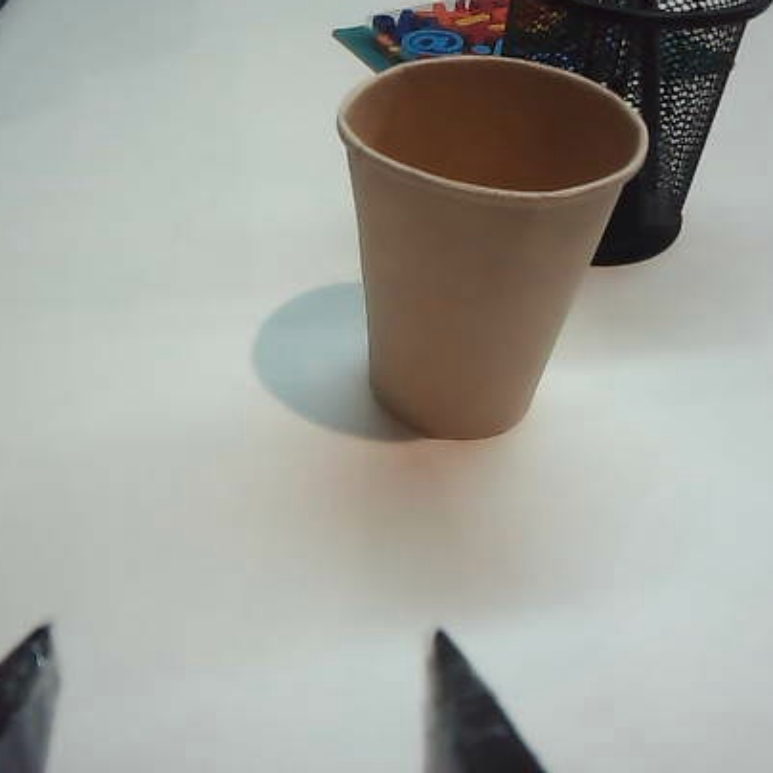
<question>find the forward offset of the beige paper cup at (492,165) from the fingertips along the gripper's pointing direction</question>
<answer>187 mm</answer>
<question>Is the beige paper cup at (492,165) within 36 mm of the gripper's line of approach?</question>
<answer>no</answer>
